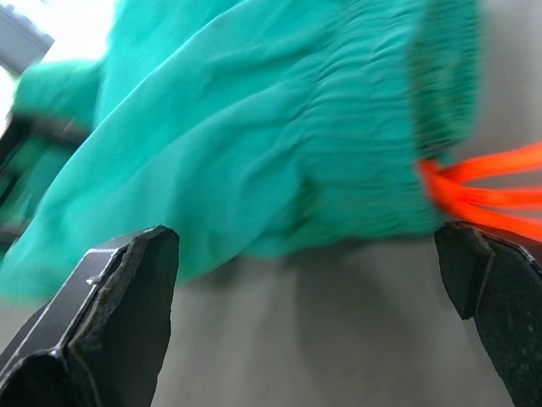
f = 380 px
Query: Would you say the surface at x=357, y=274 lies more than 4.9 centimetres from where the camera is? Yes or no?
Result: Yes.
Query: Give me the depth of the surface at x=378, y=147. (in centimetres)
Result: About 8.9 centimetres.
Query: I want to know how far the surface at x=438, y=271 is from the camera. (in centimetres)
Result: About 10.1 centimetres.
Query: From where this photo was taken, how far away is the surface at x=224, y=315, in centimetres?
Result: About 13.9 centimetres.
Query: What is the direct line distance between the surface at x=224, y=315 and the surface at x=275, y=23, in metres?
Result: About 0.101 metres.
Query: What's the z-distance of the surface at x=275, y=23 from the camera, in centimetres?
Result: About 11.7 centimetres.
